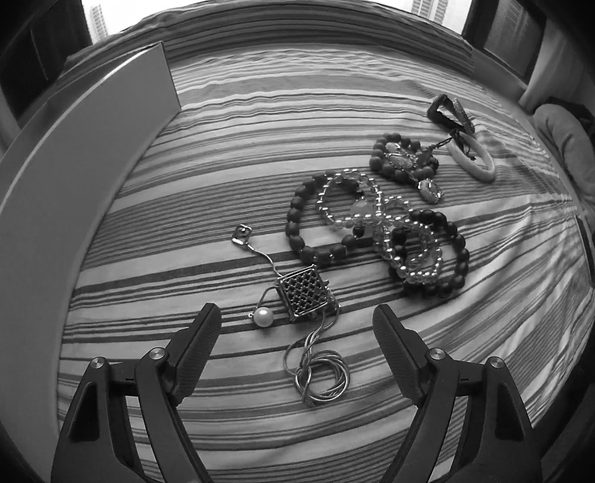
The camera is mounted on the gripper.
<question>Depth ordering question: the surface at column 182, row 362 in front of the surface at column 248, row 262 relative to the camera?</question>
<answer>Yes.</answer>
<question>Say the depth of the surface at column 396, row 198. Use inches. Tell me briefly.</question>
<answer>About 6.5 inches from the camera.</answer>
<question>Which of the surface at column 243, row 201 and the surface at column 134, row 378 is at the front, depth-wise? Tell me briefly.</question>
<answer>The surface at column 134, row 378.</answer>
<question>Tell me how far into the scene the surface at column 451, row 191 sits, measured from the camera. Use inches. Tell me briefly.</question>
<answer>Depth: 7.0 inches.</answer>
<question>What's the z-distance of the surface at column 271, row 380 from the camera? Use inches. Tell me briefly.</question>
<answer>It's about 4.5 inches away.</answer>
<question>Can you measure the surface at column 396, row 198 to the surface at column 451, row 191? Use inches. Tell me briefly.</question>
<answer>Close to 2.9 inches.</answer>
